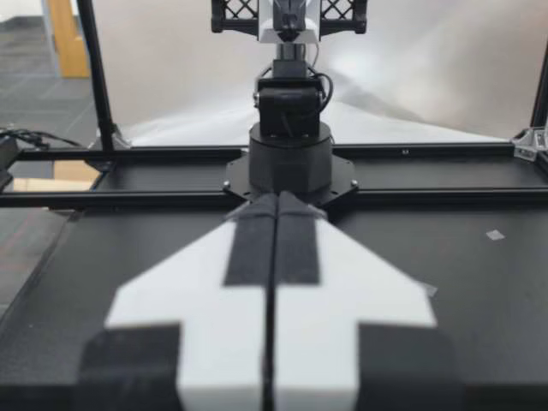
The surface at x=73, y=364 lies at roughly twenty-one inches from the camera.
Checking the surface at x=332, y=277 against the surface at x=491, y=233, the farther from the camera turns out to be the surface at x=491, y=233.
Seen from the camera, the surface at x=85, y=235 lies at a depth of thirty inches.
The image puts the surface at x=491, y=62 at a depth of forty inches.
